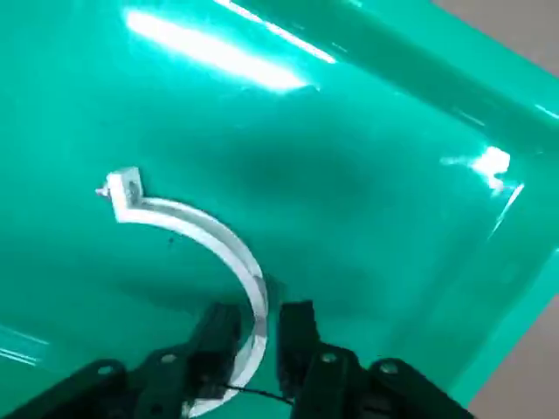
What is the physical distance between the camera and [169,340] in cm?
18.7

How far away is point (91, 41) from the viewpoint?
0.141 m

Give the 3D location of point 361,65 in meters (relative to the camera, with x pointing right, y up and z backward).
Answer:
(0.034, 0.063, -0.144)

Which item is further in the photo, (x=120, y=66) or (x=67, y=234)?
(x=67, y=234)

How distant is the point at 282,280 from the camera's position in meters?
0.178

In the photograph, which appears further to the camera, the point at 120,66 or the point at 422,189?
the point at 422,189

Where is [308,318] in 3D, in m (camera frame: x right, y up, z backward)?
(0.010, -0.041, -0.132)

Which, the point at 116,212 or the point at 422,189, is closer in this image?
the point at 116,212

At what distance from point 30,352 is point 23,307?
2.9 centimetres

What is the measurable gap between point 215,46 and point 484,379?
201 mm

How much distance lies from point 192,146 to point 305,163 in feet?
0.173

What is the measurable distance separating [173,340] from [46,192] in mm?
100

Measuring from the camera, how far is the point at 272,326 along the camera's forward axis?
0.614 ft

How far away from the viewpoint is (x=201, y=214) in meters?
0.162

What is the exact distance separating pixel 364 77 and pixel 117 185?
0.380ft

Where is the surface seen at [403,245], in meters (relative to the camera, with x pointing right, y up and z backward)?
(0.062, -0.017, -0.174)

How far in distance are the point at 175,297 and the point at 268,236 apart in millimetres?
61

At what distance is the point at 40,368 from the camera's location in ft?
0.625

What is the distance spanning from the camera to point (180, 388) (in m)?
0.090

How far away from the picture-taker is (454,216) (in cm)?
17.0

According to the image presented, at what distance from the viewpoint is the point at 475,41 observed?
0.390 ft
